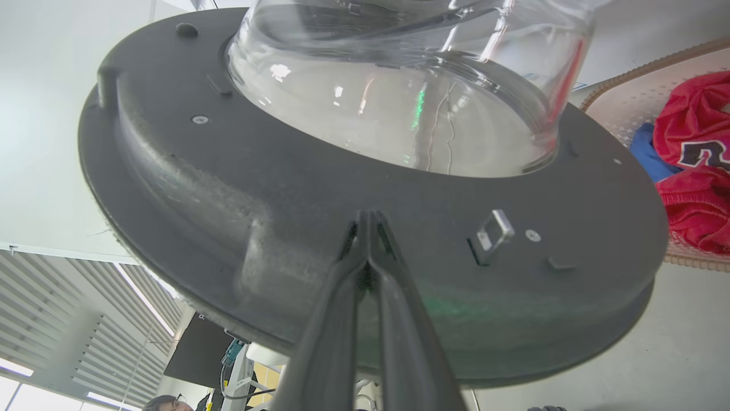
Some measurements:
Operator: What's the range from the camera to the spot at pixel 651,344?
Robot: about 16 inches
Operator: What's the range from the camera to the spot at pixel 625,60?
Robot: about 17 inches
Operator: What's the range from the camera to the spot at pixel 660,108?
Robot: about 15 inches
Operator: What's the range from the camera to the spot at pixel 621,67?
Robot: about 18 inches
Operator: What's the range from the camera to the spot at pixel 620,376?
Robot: about 18 inches
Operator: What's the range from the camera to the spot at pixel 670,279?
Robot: about 16 inches
